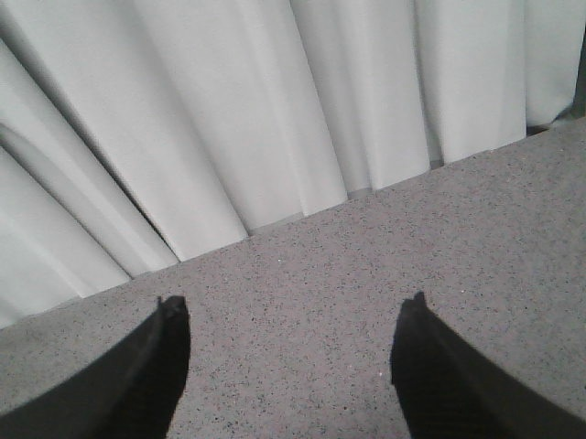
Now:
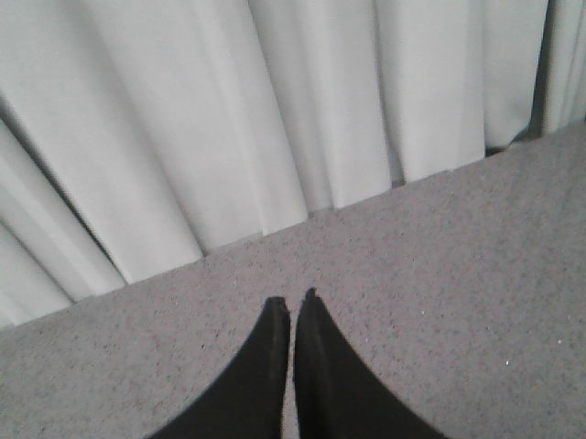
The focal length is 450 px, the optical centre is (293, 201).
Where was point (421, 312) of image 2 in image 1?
[461, 291]
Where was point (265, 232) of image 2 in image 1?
[306, 213]
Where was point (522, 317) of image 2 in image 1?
[561, 297]
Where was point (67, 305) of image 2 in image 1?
[126, 280]
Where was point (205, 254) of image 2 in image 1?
[250, 234]
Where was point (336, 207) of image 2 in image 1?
[375, 188]
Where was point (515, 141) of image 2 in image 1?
[557, 120]
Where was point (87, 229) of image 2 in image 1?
[144, 211]
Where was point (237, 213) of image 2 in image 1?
[280, 195]
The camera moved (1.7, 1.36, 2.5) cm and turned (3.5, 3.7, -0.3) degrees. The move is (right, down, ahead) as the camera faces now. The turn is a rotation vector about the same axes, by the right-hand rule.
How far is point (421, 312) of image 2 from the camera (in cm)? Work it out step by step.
Same point in image 1: (461, 291)
Lens distortion: small
Without the rotation = (461, 291) rotated by (-3.5, -3.7, 0.3) degrees = (430, 318)
Disparity in x = 430 - 421 = 9 px, too small to triangulate
Depth by eye ≈ 51.2 cm
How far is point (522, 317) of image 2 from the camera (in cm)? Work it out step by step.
Same point in image 1: (561, 297)
Lens distortion: small
Without the rotation = (561, 297) rotated by (-3.5, -3.7, 0.3) degrees = (526, 324)
Disparity in y = 324 - 317 = 7 px, too small to triangulate
Depth by eye ≈ 48.9 cm
